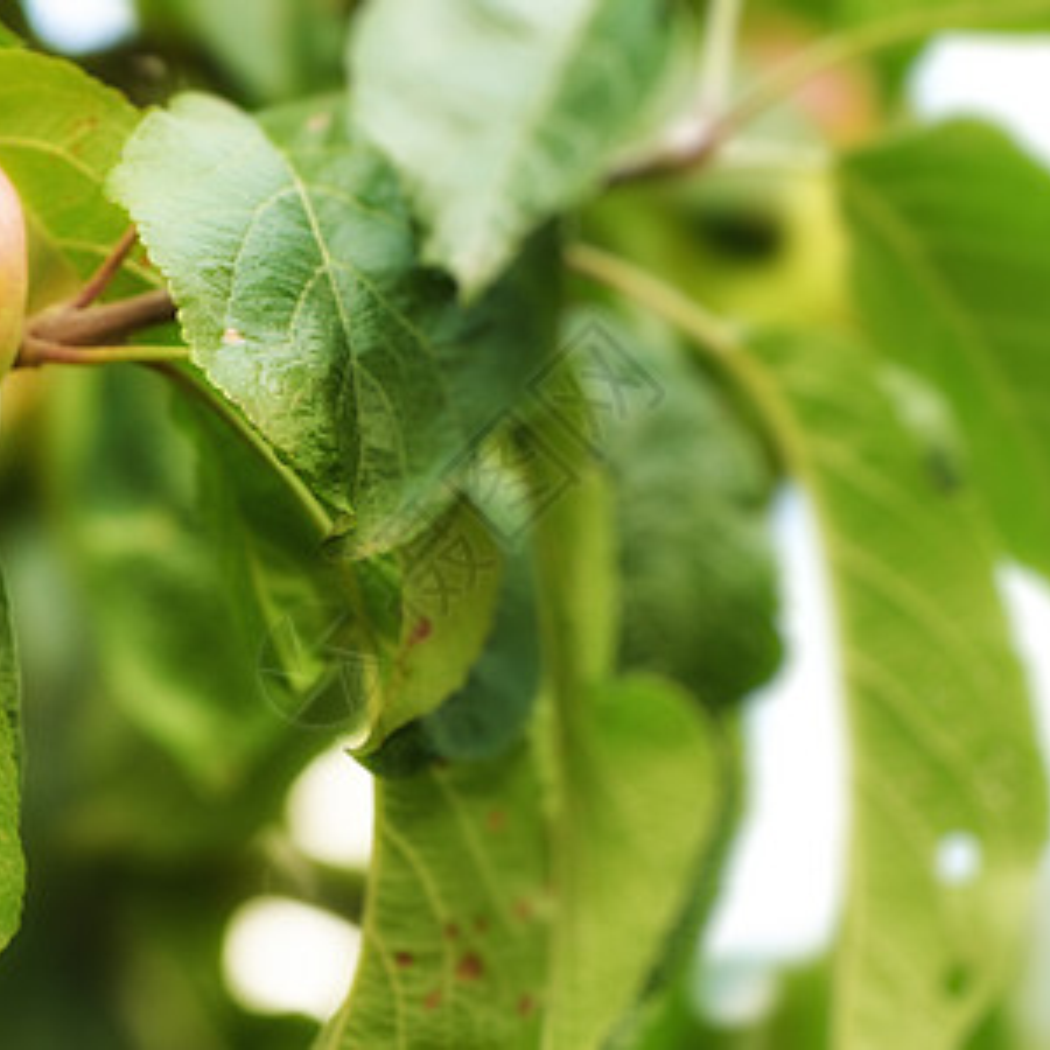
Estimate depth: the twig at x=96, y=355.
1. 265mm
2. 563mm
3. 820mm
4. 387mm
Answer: 2
